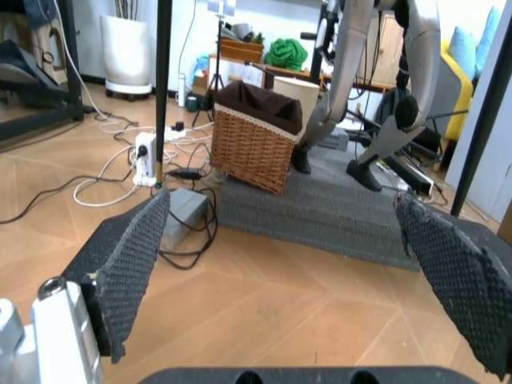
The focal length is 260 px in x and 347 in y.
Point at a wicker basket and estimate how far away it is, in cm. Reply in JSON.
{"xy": [253, 150], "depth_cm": 94.0}
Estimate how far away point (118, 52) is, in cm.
209.9
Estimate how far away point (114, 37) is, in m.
2.062
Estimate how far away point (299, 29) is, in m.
2.353
